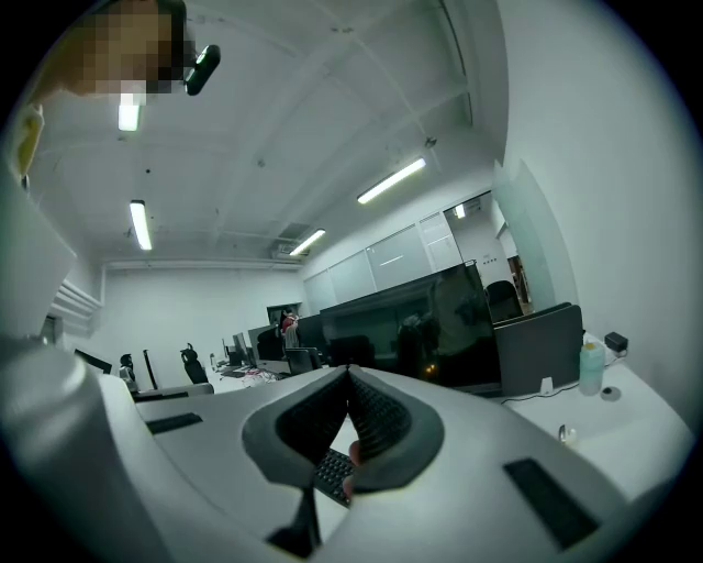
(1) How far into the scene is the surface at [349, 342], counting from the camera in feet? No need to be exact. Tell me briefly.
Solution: 2 feet.
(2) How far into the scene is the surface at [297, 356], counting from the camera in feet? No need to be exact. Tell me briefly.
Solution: 3 feet.
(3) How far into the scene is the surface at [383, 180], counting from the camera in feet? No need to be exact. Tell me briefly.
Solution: 7 feet.
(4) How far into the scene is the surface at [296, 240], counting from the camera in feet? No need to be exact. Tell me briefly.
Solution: 13 feet.
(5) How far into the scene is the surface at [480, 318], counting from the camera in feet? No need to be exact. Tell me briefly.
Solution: 1 foot.
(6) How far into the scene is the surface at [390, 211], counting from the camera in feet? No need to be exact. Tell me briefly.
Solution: 10 feet.
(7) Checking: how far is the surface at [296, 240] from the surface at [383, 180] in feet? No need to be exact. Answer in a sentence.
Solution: That's roughly 8 feet.
